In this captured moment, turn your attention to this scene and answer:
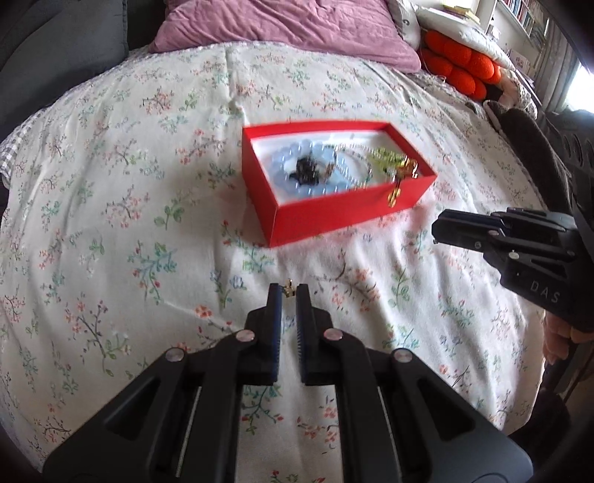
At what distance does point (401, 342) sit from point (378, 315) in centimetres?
3.2

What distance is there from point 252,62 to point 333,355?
41.4cm

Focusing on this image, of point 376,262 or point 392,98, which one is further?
point 392,98

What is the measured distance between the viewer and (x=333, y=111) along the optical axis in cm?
30.4

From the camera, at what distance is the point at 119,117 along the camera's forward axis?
24.5cm

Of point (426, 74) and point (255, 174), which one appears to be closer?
point (255, 174)

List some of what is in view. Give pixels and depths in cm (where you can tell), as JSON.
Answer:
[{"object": "small gold earring", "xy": [287, 286]}, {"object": "box", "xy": [333, 219], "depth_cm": 18.2}]

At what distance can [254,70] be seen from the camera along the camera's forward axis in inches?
11.70

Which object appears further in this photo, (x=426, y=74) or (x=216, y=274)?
(x=426, y=74)

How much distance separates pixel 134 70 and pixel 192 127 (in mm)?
263

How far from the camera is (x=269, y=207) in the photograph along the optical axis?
0.16 meters

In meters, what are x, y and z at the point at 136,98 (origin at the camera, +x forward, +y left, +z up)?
(0.252, 0.237, 0.212)

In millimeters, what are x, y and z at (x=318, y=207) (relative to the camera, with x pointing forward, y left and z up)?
(158, -22, 19)

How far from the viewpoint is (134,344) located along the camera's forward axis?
122mm

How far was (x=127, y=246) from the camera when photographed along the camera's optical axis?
0.16 metres

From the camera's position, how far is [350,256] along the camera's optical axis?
189mm

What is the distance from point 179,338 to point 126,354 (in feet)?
0.15

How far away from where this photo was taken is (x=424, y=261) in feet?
0.64
